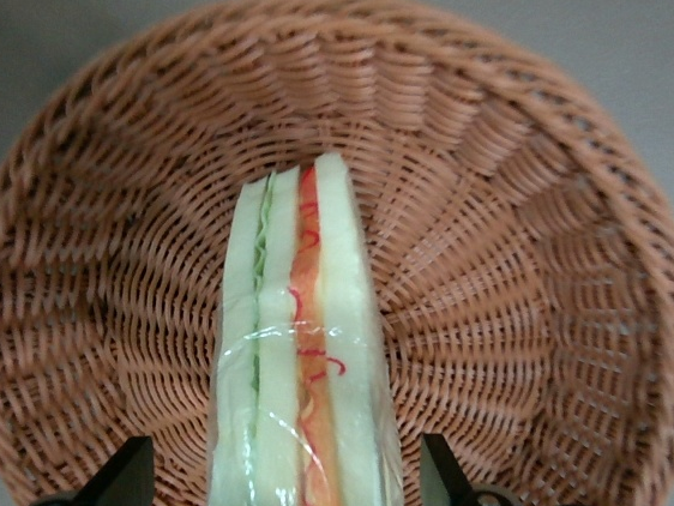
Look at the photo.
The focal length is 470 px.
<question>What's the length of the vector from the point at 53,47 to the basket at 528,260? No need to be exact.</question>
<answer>A string stretched from the point at 53,47 to the basket at 528,260 would measure 24 centimeters.</answer>
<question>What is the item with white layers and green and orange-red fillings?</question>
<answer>It is a sandwich.</answer>
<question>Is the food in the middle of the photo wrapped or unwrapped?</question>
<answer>It is wrapped in clear plastic.</answer>
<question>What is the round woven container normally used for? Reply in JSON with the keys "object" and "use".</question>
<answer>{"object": "wicker basket", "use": "holding or carrying things such as food"}</answer>
